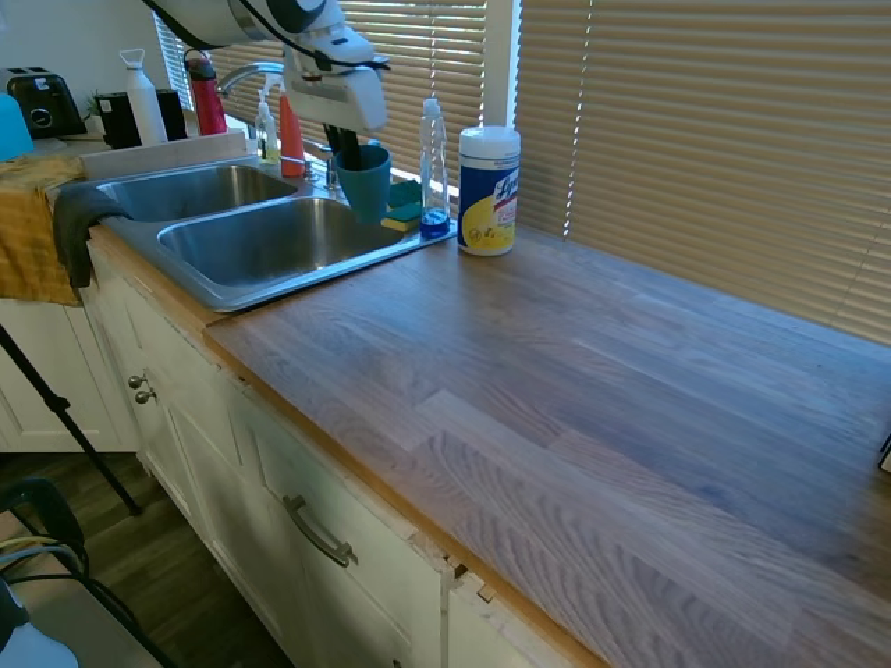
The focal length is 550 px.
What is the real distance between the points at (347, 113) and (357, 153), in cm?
8.4
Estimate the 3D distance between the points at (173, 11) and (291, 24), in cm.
13.0
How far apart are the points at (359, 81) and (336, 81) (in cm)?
3.3
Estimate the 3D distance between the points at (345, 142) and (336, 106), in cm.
5.6
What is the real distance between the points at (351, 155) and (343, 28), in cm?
16.5
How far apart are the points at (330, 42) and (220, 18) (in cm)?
13.2
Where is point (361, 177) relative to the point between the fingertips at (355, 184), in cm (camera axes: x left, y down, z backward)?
-1.0, -0.8, 0.9
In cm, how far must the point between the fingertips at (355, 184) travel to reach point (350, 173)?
2.8
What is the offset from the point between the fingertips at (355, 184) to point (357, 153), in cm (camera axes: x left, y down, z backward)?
-0.8, -3.4, 3.9
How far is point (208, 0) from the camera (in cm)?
58.5
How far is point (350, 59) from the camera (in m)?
0.664
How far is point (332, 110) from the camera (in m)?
0.748
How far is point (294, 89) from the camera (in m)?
0.793
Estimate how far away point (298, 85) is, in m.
0.783
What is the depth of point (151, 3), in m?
0.585
